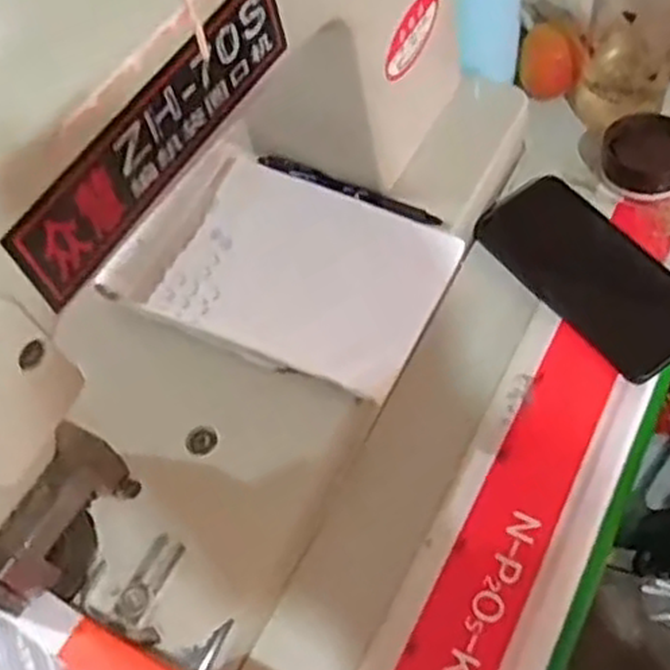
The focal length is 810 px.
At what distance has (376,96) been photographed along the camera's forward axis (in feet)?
1.57

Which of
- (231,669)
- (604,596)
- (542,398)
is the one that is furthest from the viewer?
(604,596)

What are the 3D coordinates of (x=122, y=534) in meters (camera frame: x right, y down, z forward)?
(-0.114, 0.108, 0.447)

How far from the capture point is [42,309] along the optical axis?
1.009 ft

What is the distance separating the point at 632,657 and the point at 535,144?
2.352 feet

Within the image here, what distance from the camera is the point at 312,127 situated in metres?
0.52

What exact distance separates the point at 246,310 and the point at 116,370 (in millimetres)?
84

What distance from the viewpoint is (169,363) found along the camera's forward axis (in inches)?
19.44

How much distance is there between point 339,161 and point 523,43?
214mm

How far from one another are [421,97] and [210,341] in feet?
0.68

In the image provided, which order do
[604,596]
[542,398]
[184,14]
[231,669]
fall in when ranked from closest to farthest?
[184,14], [231,669], [542,398], [604,596]

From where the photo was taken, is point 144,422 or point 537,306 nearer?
point 144,422

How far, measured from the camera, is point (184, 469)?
0.46 metres

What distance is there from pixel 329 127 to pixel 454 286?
0.444 feet

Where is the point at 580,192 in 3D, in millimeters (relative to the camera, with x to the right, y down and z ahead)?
(183, -107, 588)

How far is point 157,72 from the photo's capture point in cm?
31.3

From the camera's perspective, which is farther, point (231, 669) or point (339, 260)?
point (339, 260)

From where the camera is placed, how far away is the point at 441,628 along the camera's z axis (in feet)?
1.45

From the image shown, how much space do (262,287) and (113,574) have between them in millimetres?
188

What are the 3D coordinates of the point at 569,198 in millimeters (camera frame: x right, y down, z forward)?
(171, -100, 577)

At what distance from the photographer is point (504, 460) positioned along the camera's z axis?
492 millimetres

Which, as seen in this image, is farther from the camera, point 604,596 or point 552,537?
point 604,596

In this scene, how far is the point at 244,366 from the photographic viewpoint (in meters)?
0.49
